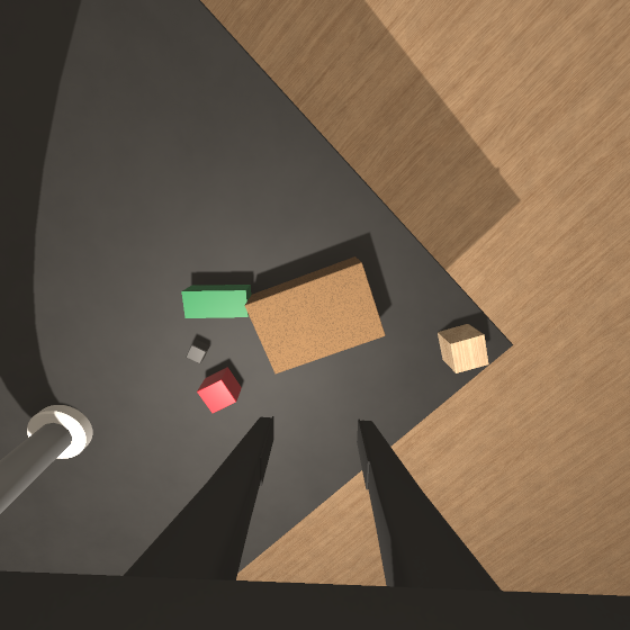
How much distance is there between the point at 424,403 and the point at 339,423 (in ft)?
0.478

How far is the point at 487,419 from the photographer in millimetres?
1309

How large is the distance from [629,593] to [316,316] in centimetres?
243.0

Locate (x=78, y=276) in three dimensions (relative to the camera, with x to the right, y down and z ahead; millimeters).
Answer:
(-336, -55, 463)

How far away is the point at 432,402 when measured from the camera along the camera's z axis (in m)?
0.540

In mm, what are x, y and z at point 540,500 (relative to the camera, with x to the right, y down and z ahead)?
(997, 818, 1441)

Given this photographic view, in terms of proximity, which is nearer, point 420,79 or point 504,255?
point 420,79

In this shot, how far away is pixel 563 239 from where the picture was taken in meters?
1.105

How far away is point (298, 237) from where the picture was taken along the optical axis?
1.495 ft

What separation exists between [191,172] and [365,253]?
256mm

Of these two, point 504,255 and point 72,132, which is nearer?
point 72,132

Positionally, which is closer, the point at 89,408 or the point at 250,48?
the point at 89,408

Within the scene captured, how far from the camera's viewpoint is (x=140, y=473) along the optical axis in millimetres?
565

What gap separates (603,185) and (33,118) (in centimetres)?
145.3

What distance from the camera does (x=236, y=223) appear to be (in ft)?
1.469

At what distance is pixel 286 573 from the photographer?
1.529m

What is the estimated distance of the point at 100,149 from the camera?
416 millimetres
